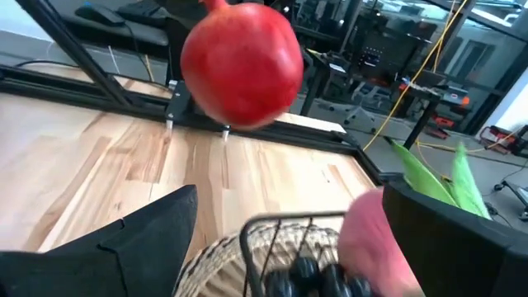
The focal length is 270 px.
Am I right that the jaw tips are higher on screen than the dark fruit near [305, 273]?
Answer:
Yes.
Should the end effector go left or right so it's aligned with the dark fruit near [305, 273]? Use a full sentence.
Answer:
In this image, the dark fruit near [305, 273] sits on the gripper's right.
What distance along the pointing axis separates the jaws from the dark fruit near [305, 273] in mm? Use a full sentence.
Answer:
In the pointing direction, the distance still to close between the jaws and the dark fruit near [305, 273] is 29 millimeters.
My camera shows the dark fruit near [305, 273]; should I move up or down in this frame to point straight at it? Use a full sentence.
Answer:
Seen from the hand camera, aiming at the dark fruit near [305, 273] calls for a shift down.
